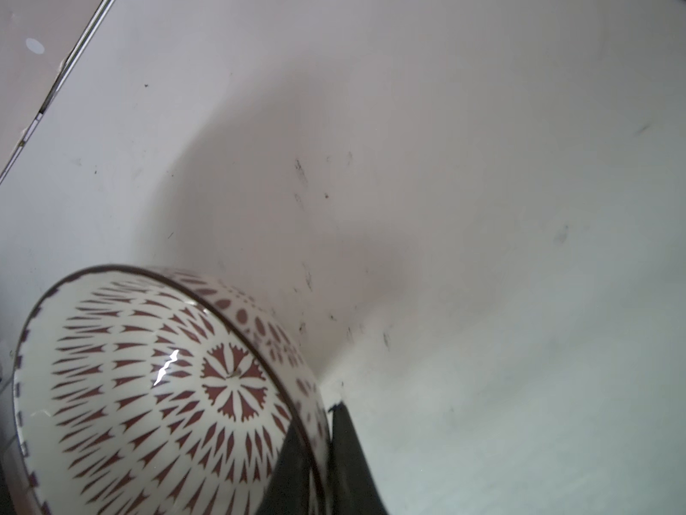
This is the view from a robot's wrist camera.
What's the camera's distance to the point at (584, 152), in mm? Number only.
114

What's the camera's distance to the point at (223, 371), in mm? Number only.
130

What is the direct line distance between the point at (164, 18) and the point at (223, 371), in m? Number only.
0.205

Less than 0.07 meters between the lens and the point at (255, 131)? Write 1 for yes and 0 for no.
0

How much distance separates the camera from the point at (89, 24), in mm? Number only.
211

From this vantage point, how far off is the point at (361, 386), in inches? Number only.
5.2

